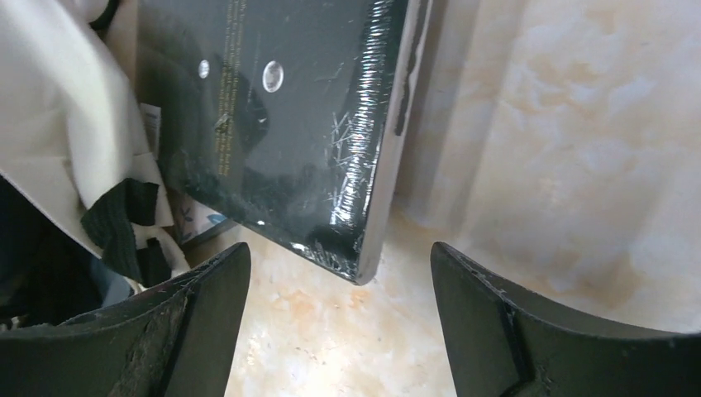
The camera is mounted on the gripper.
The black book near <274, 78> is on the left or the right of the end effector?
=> It's left for the black book near <274, 78>.
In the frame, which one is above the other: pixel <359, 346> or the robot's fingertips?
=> In the frame, the robot's fingertips are above pixel <359, 346>.
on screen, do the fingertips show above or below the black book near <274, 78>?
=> The fingertips appear below the black book near <274, 78> in the image.
